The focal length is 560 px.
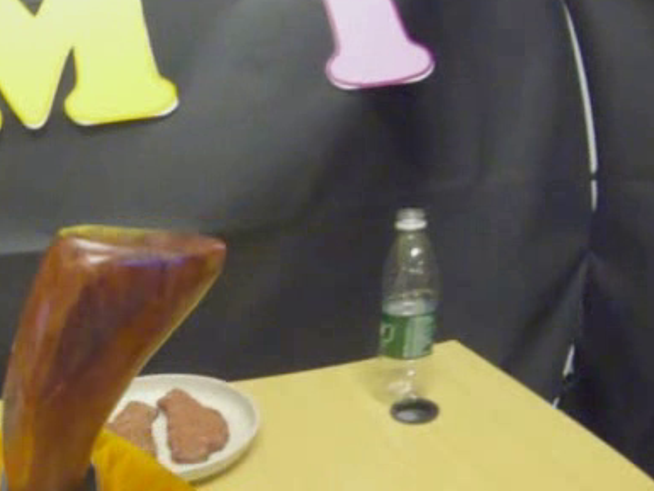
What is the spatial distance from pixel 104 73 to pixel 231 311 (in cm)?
41.4

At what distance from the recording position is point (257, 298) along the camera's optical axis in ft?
2.558

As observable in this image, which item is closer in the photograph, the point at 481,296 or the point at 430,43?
the point at 430,43

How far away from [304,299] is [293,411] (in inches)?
9.76

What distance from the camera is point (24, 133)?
0.622 meters

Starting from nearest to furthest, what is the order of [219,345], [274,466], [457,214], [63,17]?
[274,466], [63,17], [219,345], [457,214]

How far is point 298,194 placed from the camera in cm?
77.8

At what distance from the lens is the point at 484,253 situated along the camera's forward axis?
928 mm

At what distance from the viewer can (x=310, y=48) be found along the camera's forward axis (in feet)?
2.497

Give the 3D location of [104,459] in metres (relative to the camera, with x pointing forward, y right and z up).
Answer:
(0.108, -0.045, -0.056)

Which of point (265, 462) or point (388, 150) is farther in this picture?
point (388, 150)

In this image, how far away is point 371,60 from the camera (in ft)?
2.594

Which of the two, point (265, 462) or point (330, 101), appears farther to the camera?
point (330, 101)

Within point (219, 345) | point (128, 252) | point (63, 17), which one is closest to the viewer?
point (128, 252)

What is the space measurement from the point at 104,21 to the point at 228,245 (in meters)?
0.392

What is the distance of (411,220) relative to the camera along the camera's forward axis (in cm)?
59.0

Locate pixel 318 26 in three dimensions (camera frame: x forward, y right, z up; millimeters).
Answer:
(763, 15, 354)

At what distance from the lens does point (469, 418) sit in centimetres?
55.6

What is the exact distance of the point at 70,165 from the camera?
654 millimetres

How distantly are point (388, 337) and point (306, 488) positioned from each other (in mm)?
209

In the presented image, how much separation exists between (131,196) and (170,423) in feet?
1.144

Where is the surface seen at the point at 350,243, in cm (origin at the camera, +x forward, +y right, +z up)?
(82.3, 3.6, 0.2)

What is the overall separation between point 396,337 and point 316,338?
262mm
